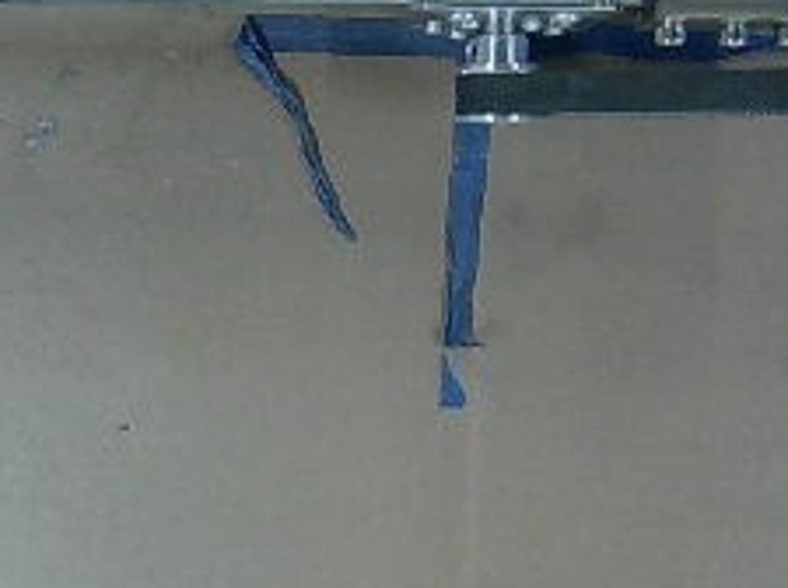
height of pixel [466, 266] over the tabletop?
0 mm
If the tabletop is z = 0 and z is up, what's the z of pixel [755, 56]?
59 mm
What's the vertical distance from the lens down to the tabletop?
457 mm
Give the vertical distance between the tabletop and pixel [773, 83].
66 mm
